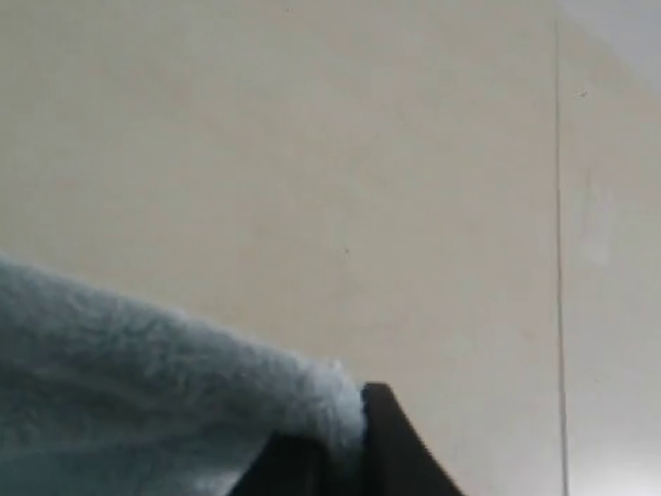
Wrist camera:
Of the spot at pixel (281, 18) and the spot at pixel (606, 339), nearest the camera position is the spot at pixel (281, 18).
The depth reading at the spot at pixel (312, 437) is 96 mm.
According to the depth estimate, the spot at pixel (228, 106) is 347 mm from the camera.
